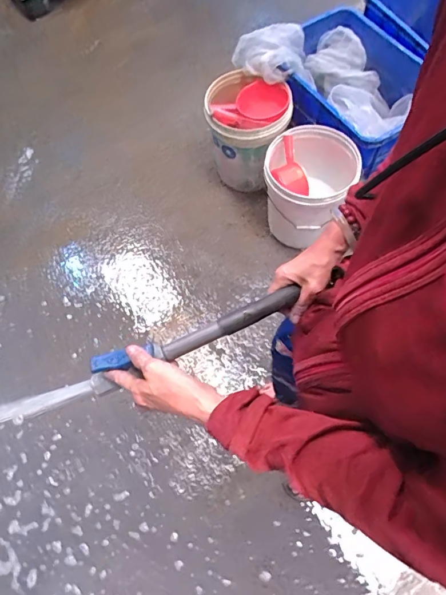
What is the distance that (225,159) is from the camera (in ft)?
5.439

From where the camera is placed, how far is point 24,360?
4.920 feet

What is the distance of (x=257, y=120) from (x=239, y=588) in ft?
5.041

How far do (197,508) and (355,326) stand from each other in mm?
1171

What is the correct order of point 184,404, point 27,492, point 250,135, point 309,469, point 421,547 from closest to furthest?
point 421,547 < point 309,469 < point 184,404 < point 27,492 < point 250,135

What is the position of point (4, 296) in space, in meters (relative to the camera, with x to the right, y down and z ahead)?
(-0.867, -0.003, 1.644)

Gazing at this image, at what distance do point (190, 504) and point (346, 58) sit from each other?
5.750ft

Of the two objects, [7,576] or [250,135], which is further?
[250,135]

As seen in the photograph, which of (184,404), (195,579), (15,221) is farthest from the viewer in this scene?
(15,221)

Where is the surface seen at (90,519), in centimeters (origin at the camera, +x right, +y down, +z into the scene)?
(-41.1, 68.7, 128.4)

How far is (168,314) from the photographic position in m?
1.553

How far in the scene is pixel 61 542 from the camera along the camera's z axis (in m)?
1.259

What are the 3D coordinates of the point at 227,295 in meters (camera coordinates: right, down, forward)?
(0.017, -0.008, 1.593)

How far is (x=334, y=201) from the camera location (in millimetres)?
1364

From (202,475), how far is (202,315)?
1.817 ft

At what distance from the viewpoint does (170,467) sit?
4.384ft

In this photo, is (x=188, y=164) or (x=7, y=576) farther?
(x=188, y=164)

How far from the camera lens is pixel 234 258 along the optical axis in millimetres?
1682

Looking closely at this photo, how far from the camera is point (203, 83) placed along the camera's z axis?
2.343 m

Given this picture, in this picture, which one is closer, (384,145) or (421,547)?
(421,547)

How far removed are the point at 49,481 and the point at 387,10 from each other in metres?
2.373

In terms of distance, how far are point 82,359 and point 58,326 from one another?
177mm

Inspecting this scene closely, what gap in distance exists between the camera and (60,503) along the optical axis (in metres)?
1.305
